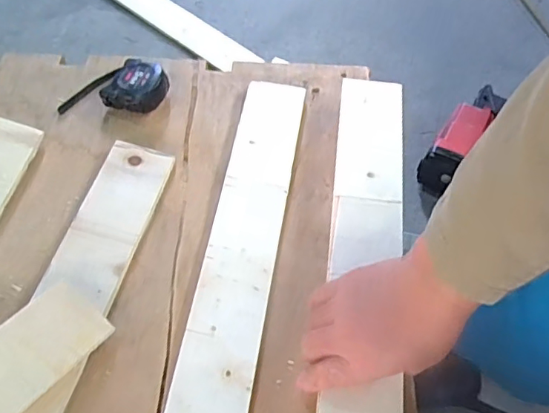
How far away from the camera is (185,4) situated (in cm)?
102.7

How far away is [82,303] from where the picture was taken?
0.48 meters

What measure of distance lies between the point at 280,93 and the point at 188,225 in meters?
0.21

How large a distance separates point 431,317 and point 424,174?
1.469 ft

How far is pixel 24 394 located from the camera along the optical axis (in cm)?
43.5

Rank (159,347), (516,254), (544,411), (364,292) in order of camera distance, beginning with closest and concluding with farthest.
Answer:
(516,254) → (364,292) → (159,347) → (544,411)

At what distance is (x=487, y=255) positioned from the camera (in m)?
0.34

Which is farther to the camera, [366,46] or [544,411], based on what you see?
[366,46]

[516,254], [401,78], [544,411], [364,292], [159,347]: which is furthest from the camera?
[401,78]

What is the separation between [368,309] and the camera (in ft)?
1.33

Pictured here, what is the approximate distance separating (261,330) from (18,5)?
34.94 inches

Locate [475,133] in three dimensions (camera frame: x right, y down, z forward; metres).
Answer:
(0.305, -0.111, 0.784)

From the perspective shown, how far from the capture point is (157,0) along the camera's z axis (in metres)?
1.02

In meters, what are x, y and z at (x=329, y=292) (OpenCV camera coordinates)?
(0.047, 0.074, 0.444)

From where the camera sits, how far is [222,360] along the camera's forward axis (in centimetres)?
46.7

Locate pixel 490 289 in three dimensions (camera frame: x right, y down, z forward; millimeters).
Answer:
(148, 56, 353)

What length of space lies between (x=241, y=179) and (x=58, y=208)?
202 mm

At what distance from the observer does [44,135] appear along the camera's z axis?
0.60 meters

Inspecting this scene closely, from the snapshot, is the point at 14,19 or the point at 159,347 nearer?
the point at 159,347

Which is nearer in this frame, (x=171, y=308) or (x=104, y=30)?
(x=171, y=308)

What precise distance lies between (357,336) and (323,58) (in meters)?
0.69

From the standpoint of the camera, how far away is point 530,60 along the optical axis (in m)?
0.97

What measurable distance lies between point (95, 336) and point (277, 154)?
10.73 inches
